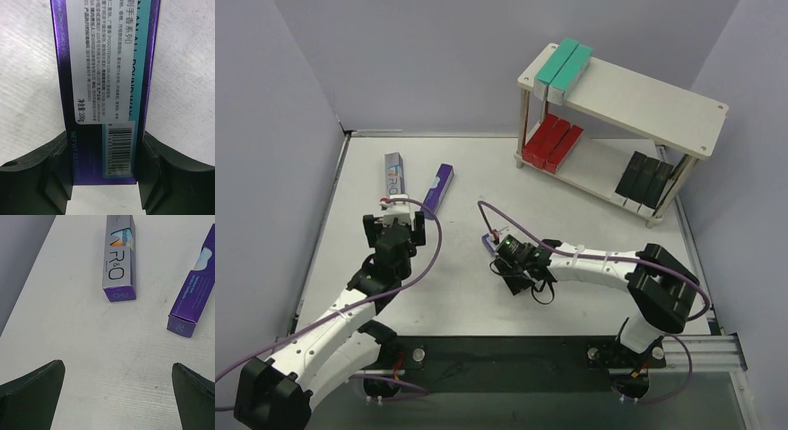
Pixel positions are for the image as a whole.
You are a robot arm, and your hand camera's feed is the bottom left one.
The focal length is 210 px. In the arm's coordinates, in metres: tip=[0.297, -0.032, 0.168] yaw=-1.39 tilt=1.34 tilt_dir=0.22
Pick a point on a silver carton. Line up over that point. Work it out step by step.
Silver carton: at (119, 259)
Going straight down, the gripper lands at: (139, 403)
Gap right in the picture ~ -0.025 m
Gap up in the picture ~ 0.226 m
Picture right, in the arm's axes = (cos(yaw), sin(yaw)) = (cos(-1.39), sin(-1.39)) = (0.180, -0.984)
Picture up, in the arm's axes = (-sin(yaw), cos(yaw)) = (0.984, 0.180)
Move = gap right * picture right + gap up * picture up = -0.025 * (0.180, -0.984) + 0.226 * (0.984, 0.180) = (0.218, 0.065) m
New position = tip + move = (0.297, -0.032) + (0.218, 0.065) = (0.515, 0.033) m
Length of the move = sqrt(0.218**2 + 0.065**2) = 0.227 m
Lined up already (within 0.02 m)? 0.227 >= 0.02, so no
